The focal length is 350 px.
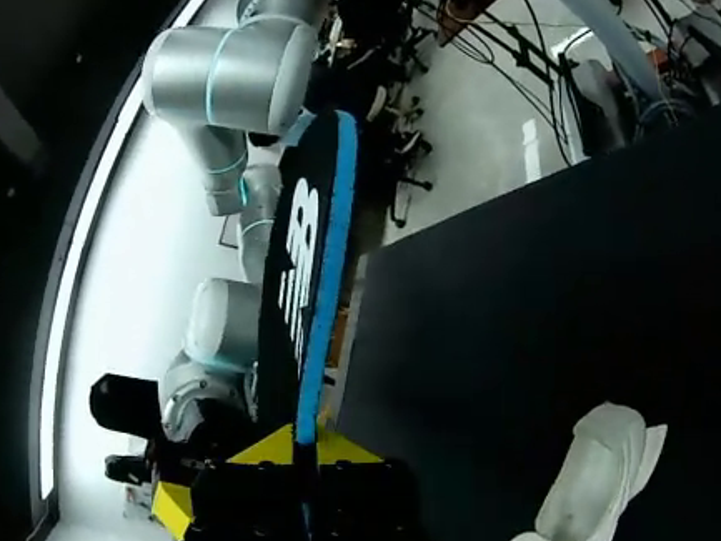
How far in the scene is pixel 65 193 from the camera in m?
2.201

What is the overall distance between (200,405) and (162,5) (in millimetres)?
4430

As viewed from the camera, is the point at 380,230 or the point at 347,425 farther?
the point at 380,230

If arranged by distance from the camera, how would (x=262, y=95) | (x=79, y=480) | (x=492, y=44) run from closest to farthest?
(x=262, y=95) → (x=492, y=44) → (x=79, y=480)

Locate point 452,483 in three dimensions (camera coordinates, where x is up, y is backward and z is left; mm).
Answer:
(-338, -482, -161)

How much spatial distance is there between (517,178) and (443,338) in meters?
1.276

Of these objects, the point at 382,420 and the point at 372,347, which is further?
the point at 372,347

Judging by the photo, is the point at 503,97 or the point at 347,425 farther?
the point at 503,97

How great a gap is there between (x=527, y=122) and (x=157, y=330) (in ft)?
10.381

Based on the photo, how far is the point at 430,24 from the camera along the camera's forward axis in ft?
9.413

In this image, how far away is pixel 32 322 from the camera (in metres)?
1.962

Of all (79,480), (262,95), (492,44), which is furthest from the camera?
(79,480)

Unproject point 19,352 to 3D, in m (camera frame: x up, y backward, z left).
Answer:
(-0.657, -1.857, 2.852)

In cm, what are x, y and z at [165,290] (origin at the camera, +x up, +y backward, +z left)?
(-16.3, -277.5, 171.5)

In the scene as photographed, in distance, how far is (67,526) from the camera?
188.2 cm

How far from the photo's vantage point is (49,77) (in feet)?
6.121

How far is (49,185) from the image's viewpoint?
2.116m

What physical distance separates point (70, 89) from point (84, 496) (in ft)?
13.532

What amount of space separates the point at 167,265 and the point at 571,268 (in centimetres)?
312.2

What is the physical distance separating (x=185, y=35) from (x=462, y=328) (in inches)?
23.45

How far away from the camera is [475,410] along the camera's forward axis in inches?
19.75

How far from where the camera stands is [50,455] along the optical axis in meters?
1.905

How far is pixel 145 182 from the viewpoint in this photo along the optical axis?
9.212ft
